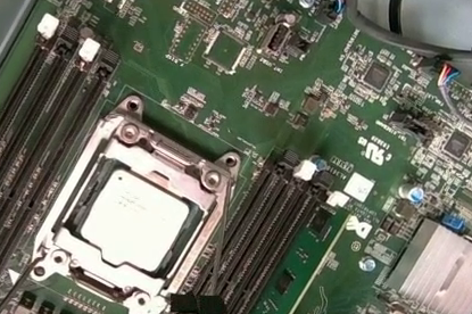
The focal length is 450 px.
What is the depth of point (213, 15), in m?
0.217
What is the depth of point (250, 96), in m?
0.223
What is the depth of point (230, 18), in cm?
21.8
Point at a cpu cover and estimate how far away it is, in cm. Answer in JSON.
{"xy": [209, 201], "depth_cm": 22.0}
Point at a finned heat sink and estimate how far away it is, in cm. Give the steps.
Location: (442, 274)
Endpoints: (424, 308), (462, 238)
Size in pixels = √((462 − 424)² + (308 − 238)²) = 80 px
Physical size ≈ 4.1 cm
Depth = focal length × physical size ÷ size in pixels = 450 × 4.1 ÷ 80 = 23.1 cm
